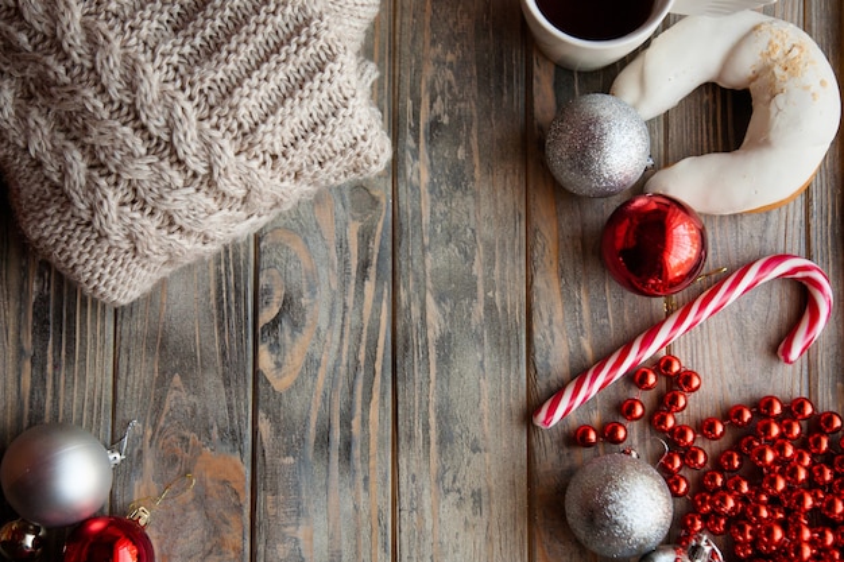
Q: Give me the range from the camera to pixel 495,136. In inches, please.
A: 25.3 inches, roughly.
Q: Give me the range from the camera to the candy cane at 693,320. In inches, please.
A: 24.6 inches, roughly.
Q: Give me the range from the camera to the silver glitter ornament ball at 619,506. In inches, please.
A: 23.5 inches, roughly.
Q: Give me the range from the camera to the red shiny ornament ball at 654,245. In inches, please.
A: 23.8 inches, roughly.
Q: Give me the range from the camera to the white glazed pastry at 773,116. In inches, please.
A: 24.3 inches, roughly.
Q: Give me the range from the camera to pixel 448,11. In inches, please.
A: 25.4 inches, roughly.
